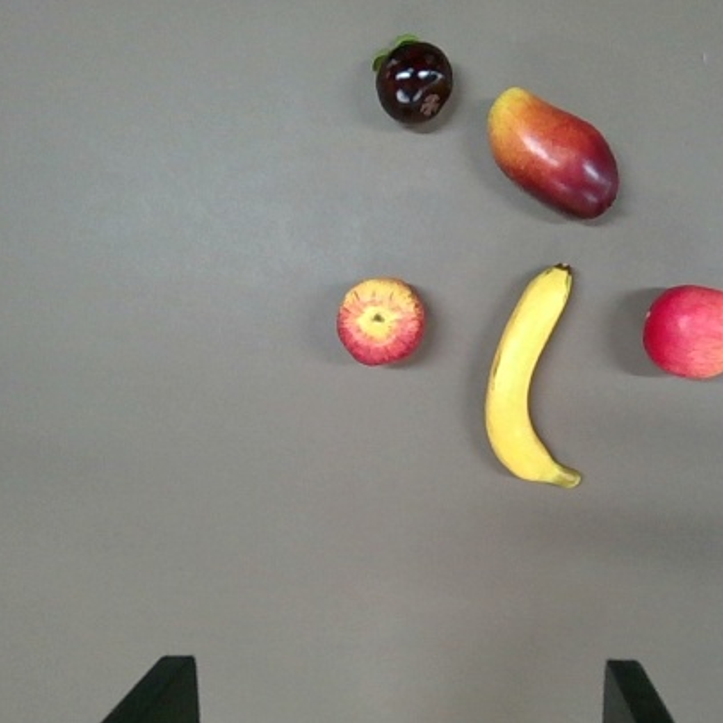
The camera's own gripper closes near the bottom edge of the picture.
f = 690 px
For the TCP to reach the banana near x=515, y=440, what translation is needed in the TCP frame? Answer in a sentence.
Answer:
Relative to the gripper's fingertips, the banana near x=515, y=440 is positioned 0.070 m to the right, 0.020 m up and 0.427 m forward.
